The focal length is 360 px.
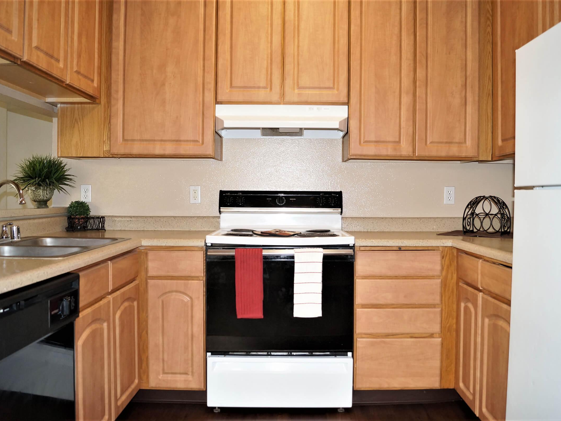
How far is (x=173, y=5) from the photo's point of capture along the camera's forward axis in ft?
6.82

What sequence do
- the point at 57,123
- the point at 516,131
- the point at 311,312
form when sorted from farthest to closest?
the point at 57,123, the point at 311,312, the point at 516,131

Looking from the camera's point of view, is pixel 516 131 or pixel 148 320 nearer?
pixel 516 131

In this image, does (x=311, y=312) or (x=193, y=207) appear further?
(x=193, y=207)

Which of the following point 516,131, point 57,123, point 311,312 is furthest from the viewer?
point 57,123

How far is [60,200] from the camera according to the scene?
2.45 m

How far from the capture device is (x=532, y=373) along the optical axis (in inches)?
39.9

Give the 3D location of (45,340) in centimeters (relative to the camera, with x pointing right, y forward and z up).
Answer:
(-72, 114, -40)

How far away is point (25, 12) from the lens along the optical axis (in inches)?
57.7

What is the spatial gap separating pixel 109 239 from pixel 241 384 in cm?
99

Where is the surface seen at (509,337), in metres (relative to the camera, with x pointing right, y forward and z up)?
(0.89, 1.38, -0.49)

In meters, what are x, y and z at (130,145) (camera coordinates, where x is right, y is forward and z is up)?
(-0.87, 2.13, 0.37)

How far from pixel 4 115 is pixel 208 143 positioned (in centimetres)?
184

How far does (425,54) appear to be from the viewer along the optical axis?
6.79 ft

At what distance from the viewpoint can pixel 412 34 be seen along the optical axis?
207 centimetres

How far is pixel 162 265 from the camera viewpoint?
189 cm

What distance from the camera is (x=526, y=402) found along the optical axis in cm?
103

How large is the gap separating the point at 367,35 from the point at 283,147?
828 millimetres

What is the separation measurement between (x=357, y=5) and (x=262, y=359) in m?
2.02

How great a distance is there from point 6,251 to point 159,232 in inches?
30.0

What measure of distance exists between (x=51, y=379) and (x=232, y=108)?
1529 mm

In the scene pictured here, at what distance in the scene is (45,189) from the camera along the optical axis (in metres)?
2.19
